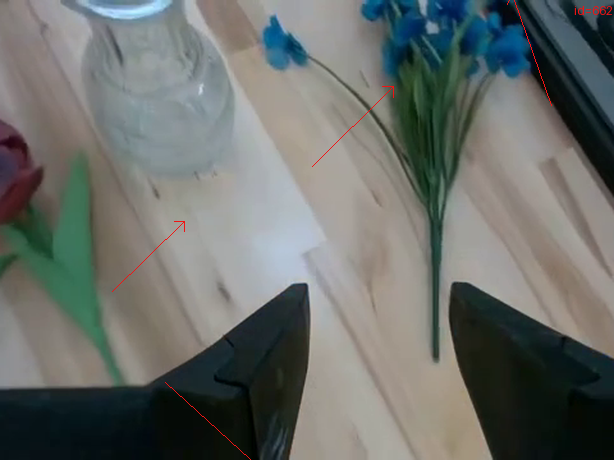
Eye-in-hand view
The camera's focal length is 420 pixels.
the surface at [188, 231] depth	0.264 metres
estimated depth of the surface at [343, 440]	0.245 metres
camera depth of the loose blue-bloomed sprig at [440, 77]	0.281 metres
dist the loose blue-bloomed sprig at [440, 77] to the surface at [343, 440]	0.245 metres
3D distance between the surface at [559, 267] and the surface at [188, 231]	0.265 metres
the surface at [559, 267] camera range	0.294 metres
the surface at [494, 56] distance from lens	0.304 metres
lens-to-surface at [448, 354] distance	0.266 metres
